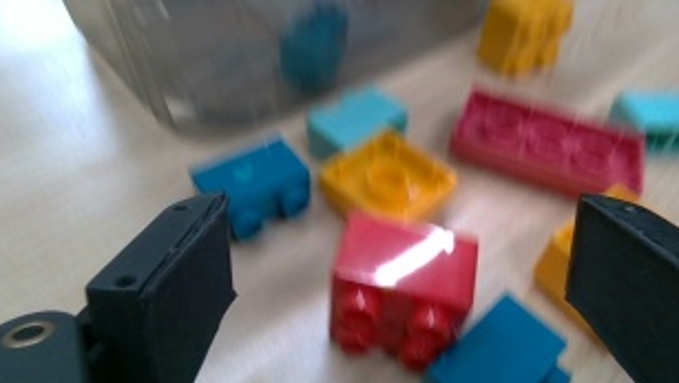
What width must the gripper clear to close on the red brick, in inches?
1.3 inches

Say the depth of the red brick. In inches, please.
4.2 inches

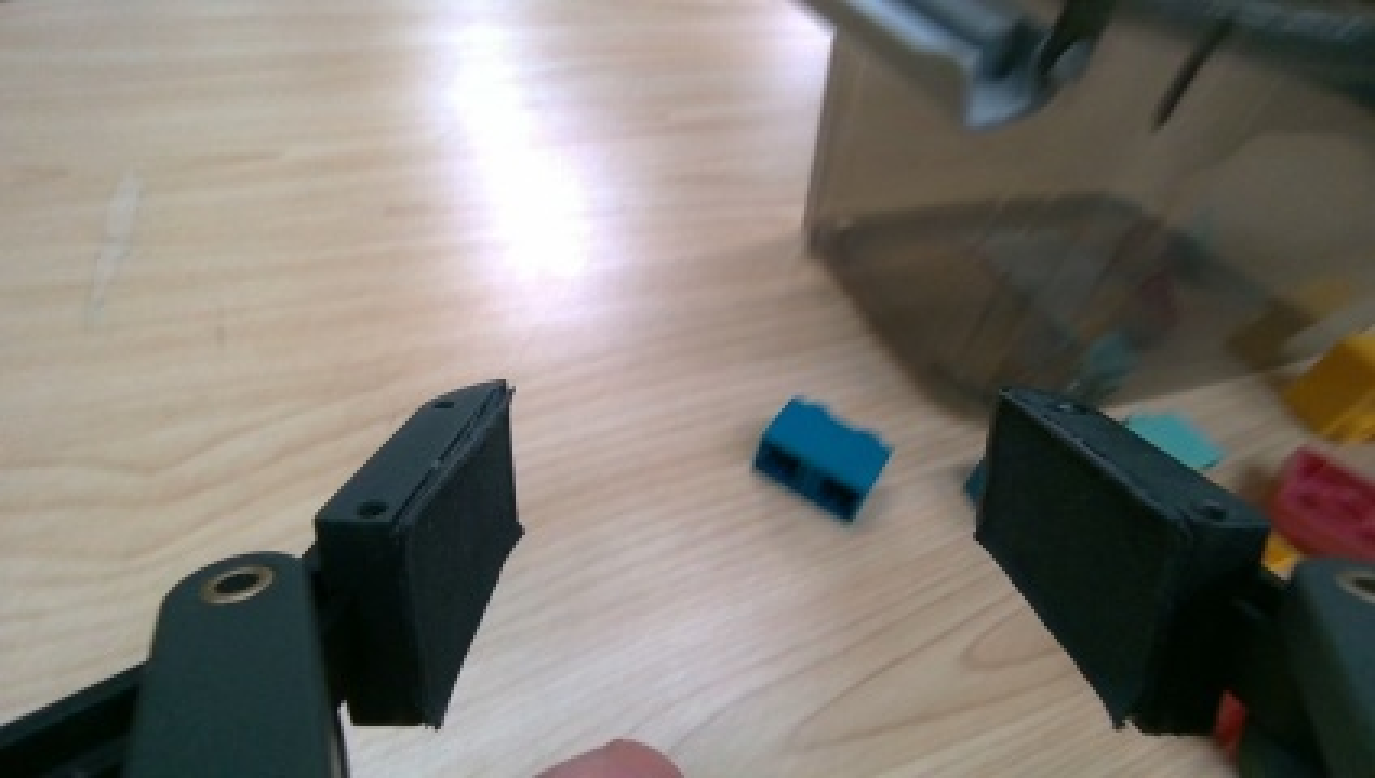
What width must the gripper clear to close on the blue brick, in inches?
1.2 inches

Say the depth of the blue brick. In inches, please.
7.4 inches

